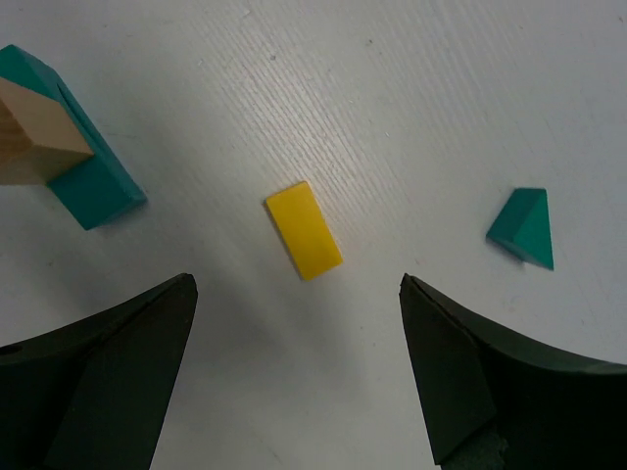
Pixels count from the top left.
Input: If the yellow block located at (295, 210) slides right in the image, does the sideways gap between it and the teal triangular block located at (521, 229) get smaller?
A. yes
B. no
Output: A.
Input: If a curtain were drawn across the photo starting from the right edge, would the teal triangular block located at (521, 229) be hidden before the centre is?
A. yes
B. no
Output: A.
